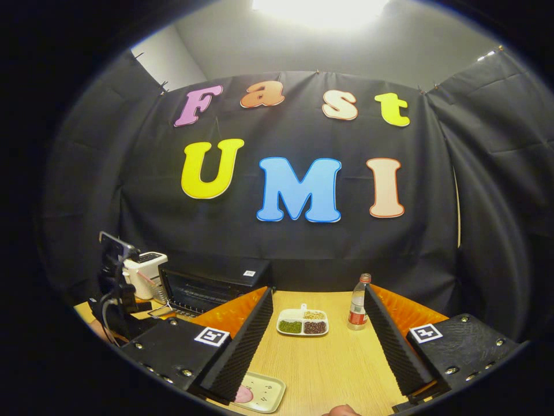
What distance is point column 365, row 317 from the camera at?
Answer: About 0.383 m.
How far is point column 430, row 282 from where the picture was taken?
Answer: It's about 0.576 m away.
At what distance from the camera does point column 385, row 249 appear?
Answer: 0.657 m, roughly.
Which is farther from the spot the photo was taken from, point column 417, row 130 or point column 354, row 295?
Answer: It's point column 417, row 130.
